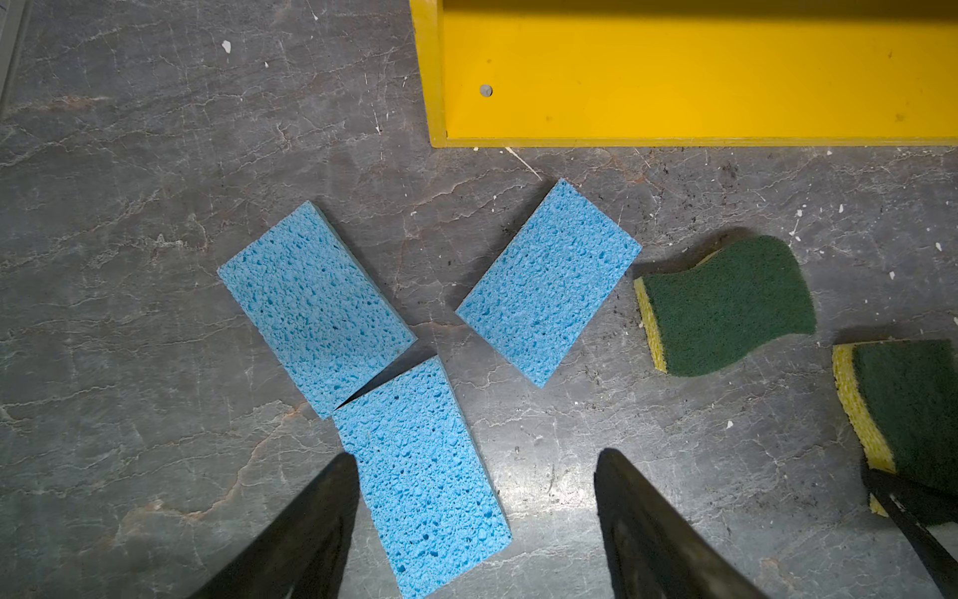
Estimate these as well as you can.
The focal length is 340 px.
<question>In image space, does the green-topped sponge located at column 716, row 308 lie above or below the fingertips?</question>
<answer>Above.</answer>
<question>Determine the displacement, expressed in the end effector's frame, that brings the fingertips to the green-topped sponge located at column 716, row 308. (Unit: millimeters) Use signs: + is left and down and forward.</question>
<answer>-163, 28, 135</answer>
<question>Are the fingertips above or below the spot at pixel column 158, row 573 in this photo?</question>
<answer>Above.</answer>
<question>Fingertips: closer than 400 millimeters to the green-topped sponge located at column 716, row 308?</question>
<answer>Yes.</answer>
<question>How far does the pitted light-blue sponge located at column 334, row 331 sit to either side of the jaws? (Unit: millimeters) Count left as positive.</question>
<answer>96</answer>
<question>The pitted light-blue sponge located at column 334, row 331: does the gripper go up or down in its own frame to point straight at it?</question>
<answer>down</answer>
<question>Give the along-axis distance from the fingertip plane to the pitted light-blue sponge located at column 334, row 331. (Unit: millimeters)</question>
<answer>124</answer>
